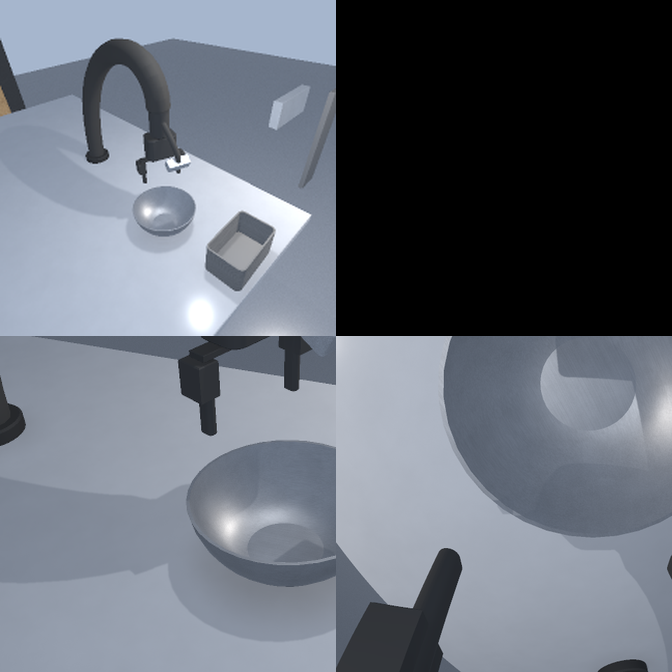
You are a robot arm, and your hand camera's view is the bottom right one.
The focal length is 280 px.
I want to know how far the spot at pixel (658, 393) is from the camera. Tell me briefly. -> The spot at pixel (658, 393) appears at a camera distance of 166 mm.
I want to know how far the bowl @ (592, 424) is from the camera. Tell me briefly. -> The bowl @ (592, 424) appears at a camera distance of 193 mm.
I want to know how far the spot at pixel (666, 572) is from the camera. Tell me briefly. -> The spot at pixel (666, 572) appears at a camera distance of 261 mm.
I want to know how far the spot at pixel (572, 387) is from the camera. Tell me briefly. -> The spot at pixel (572, 387) appears at a camera distance of 182 mm.
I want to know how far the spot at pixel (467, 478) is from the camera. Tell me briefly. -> The spot at pixel (467, 478) appears at a camera distance of 235 mm.
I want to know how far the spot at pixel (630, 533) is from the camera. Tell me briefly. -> The spot at pixel (630, 533) appears at a camera distance of 241 mm.
